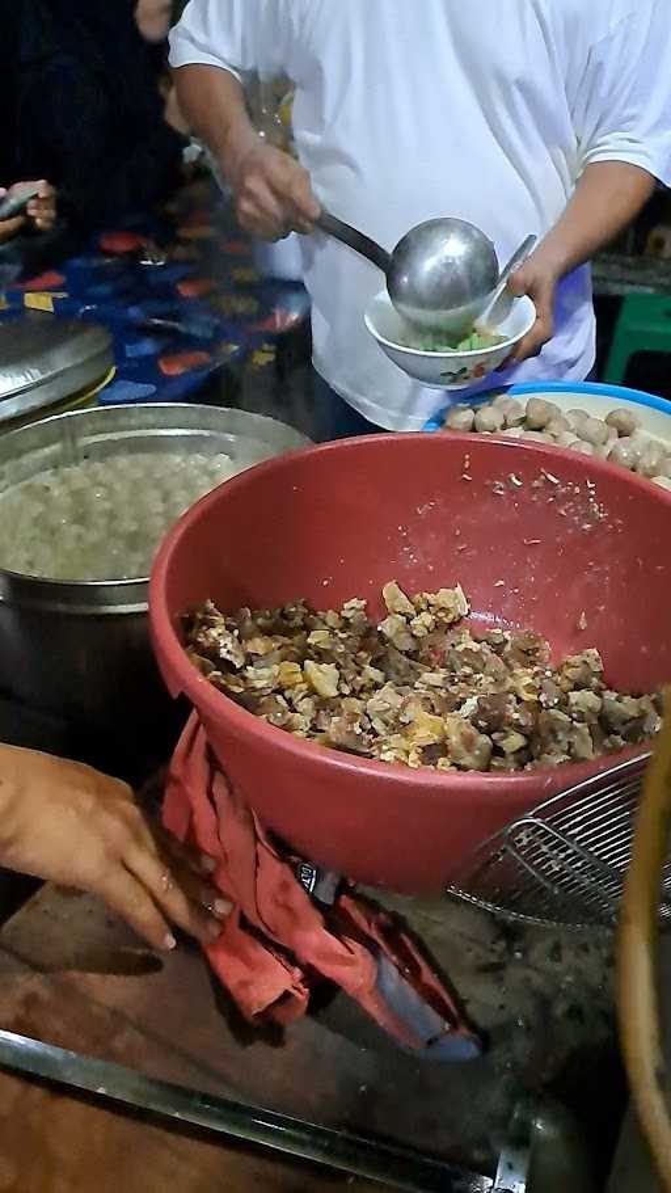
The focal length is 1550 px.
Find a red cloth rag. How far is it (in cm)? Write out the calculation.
Location: (286, 913)
Edge pixels: (168, 774), (412, 1046)
Size in the image = sqrt((412 - 168)^2 + (1046 - 774)^2) = 365 px
Real size: about 26.8 cm
Distance = focal length * real size / size in the image = 1550 * 26.8 / 365 = 113.8 cm
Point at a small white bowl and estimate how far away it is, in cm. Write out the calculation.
Location: (448, 362)
Edge pixels: (379, 345), (530, 331)
Size in the image = sqrt((530 - 379)^2 + (345 - 331)^2) = 152 px
Real size: about 14.0 cm
Distance = focal length * real size / size in the image = 1550 * 14.0 / 152 = 142.8 cm
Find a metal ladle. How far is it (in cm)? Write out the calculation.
Location: (435, 270)
Edge pixels: (317, 226), (503, 286)
Size in the image = sqrt((503 - 317)^2 + (286 - 226)^2) = 195 px
Real size: about 18.2 cm
Distance = focal length * real size / size in the image = 1550 * 18.2 / 195 = 144.7 cm
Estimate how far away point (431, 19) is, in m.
1.521
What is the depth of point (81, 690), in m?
1.293
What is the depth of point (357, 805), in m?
0.970
